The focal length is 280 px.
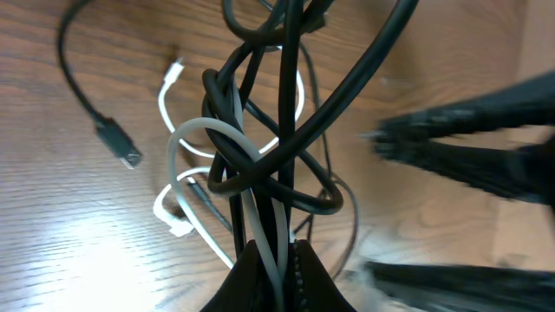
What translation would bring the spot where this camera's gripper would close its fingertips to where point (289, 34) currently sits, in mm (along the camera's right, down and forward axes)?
(4, -69, -15)

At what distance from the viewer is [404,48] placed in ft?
1.395

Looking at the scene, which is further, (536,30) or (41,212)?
(536,30)

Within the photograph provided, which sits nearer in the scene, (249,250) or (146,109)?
(249,250)

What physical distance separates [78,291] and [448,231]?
0.643 metres

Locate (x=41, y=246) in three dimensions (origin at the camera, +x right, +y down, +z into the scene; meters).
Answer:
(-0.180, 0.068, 0.211)

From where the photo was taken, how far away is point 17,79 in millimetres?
191

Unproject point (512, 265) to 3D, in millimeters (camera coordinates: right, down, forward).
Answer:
(613, 288, 735)

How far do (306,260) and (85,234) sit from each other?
0.225 m

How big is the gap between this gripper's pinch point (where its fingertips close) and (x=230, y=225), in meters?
0.213

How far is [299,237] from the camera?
0.356m

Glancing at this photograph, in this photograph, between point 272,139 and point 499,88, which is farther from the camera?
point 499,88

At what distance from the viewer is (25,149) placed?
0.198 meters

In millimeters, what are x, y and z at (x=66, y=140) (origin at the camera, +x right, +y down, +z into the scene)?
(-161, -12, 210)

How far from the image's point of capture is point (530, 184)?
0.110m

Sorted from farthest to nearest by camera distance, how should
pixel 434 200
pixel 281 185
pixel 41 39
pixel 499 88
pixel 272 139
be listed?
pixel 499 88
pixel 434 200
pixel 272 139
pixel 41 39
pixel 281 185

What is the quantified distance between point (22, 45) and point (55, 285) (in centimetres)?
17.9

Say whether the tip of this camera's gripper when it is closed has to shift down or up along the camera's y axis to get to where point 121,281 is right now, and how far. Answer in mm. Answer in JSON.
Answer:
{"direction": "down", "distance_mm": 76}

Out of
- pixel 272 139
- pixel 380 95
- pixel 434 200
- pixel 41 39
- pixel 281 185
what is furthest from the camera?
pixel 434 200

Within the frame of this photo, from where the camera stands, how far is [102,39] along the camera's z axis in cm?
21.4

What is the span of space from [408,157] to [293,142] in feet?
0.202

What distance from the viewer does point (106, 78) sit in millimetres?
219

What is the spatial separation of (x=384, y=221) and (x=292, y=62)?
430 mm

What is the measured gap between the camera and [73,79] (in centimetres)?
20.8

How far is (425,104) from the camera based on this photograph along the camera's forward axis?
1.568 ft

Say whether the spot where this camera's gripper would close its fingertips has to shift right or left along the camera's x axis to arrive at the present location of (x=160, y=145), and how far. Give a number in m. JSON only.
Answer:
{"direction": "left", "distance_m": 0.104}

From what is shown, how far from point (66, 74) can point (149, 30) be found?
7.1 cm
